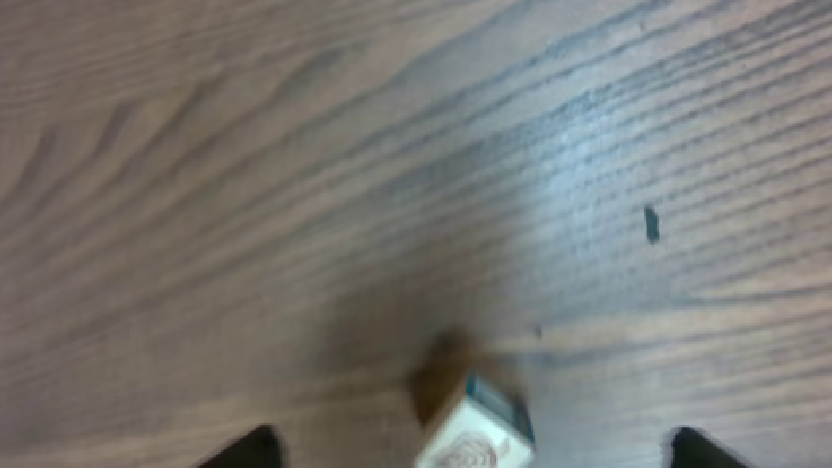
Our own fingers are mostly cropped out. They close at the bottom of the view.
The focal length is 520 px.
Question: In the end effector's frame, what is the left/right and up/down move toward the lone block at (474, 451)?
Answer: Right: 0.1 inches / down: 2.1 inches

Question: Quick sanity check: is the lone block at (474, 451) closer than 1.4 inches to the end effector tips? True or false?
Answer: False

